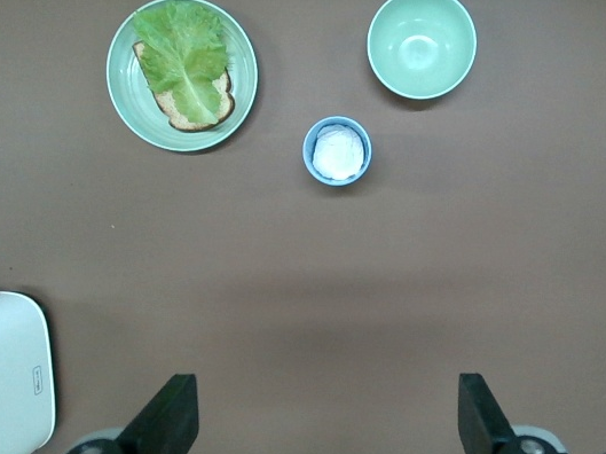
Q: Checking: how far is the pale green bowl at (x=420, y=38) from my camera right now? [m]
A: 0.585 meters.
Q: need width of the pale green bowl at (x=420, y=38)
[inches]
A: 5.3 inches.
